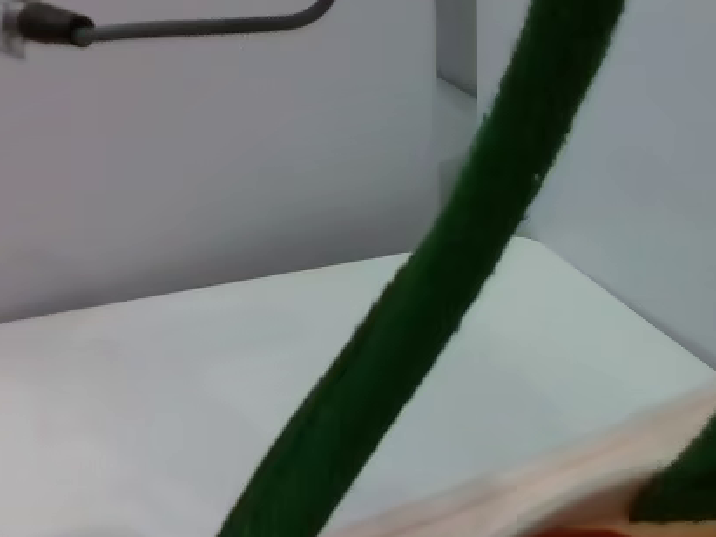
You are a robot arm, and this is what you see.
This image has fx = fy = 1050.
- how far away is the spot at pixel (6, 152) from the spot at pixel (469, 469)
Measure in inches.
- approximately 14.5 inches
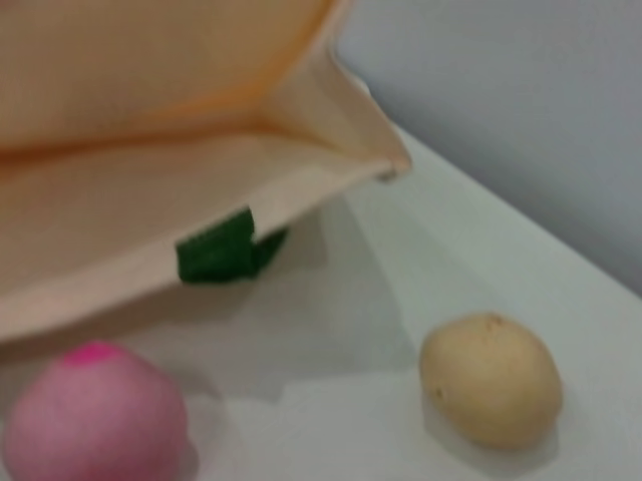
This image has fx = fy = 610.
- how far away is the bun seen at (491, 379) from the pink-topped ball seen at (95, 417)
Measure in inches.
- approximately 6.5 inches
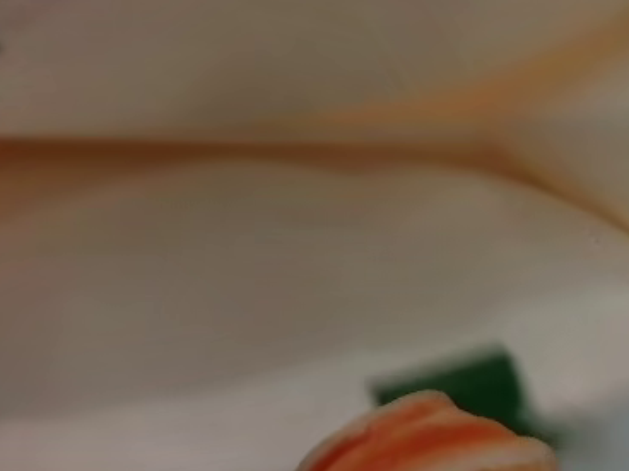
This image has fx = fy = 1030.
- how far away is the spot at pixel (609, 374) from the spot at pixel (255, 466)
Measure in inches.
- approximately 3.9 inches
